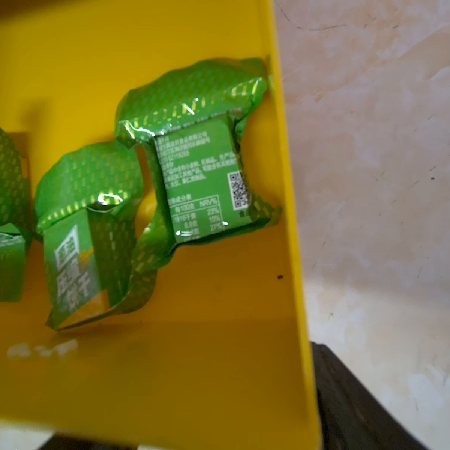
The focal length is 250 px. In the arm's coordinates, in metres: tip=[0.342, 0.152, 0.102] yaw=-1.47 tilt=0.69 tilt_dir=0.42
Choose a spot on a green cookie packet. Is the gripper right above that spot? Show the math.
Green cookie packet: pixel (184, 116)
Going straight down, the gripper lands at: (259, 317)
Gap right in the picture ≈ -0.022 m
Gap up in the picture ≈ 0.097 m
Picture right, in the arm's axes = (cos(yaw), sin(yaw)) = (cos(-1.47), sin(-1.47)) = (0.101, -0.995)
Picture up, in the arm's axes = (-sin(yaw), cos(yaw)) = (0.995, 0.101)
Move = gap right · picture right + gap up · picture up = -0.022 · (0.101, -0.995) + 0.097 · (0.995, 0.101) = (0.094, 0.032) m
New position = tip + move = (0.342, 0.152) + (0.094, 0.032) = (0.436, 0.184) m
Length of the move = √(0.094² + 0.032²) = 0.099 m
Lined up (within 0.02 m)? 0.099 ≥ 0.02, so no
